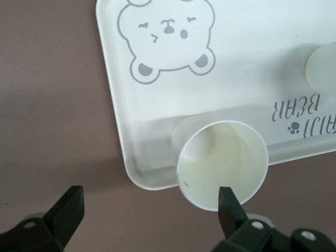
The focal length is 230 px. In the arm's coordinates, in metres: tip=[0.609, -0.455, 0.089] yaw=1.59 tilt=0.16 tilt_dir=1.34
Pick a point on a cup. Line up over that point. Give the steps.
Cup: pixel (223, 166)
Spot straight below the gripper: (143, 158)
Error right in the picture ≈ 0.083 m
Error up in the picture ≈ -0.008 m
Picture right, in the arm's axes = (cos(yaw), sin(yaw)) = (cos(1.59), sin(1.59)) = (-0.019, 1.000)
Picture up, in the arm's axes = (-sin(yaw), cos(yaw)) = (-1.000, -0.019)
Move = error right × picture right + error up × picture up = 0.083 × (-0.019, 1.000) + (-0.008) × (-1.000, -0.019) = (0.006, 0.083) m
Target = tip + move = (0.609, -0.455) + (0.006, 0.083) = (0.615, -0.372) m
Length of the move = √(0.006² + 0.083²) = 0.083 m
Lined up to begin with (within 0.02 m)? 0.083 ≥ 0.02, so no
